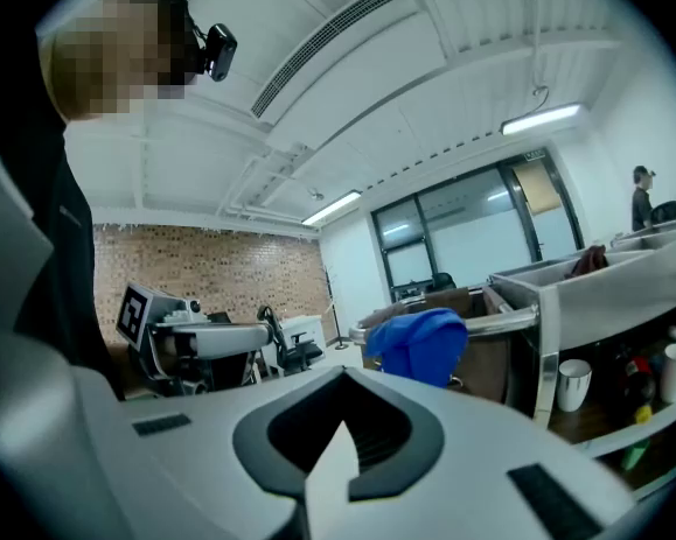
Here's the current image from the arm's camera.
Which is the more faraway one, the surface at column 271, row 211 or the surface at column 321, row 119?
the surface at column 271, row 211
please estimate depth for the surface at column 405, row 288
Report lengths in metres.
3.14 m
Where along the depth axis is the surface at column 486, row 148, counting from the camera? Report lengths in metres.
1.95 m
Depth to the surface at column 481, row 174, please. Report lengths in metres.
2.34 m
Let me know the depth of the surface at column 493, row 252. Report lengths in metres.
2.30 m
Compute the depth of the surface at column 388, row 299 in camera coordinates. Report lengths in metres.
3.26 m
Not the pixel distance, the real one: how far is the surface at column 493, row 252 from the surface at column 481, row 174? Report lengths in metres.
1.40 m
